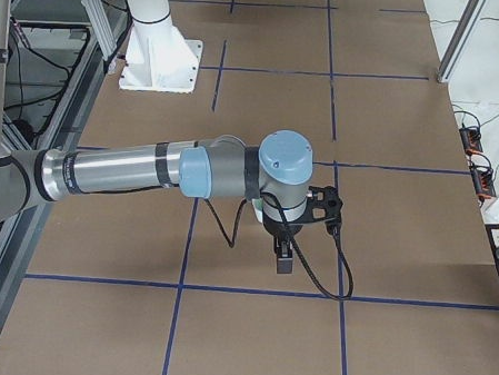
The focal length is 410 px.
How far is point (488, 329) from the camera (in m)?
0.962
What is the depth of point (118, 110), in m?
1.359
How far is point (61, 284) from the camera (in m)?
1.025
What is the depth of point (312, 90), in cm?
141.7
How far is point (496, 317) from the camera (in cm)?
97.7
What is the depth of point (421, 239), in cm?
109.6
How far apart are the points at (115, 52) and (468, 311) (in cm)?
132.9
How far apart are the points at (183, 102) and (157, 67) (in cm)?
15.3
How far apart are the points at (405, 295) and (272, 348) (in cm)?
35.0
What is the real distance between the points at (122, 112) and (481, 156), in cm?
120.2
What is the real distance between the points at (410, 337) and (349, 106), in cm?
74.1
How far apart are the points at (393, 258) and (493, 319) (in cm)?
25.9
